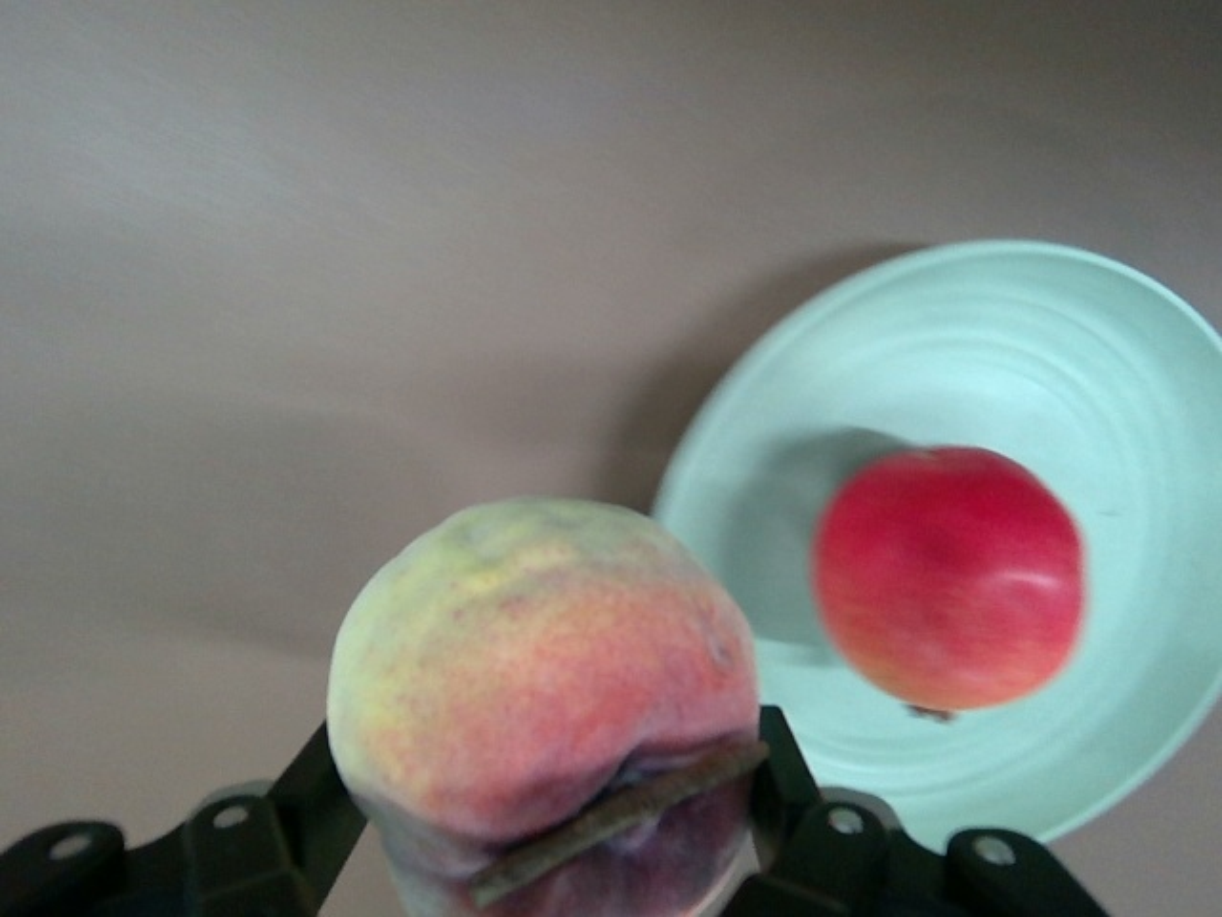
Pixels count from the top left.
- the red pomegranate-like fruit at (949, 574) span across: 7.4 centimeters
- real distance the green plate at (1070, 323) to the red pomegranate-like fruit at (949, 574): 11.7 centimeters
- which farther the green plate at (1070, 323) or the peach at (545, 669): the green plate
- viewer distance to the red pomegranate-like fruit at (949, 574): 20.0 centimeters
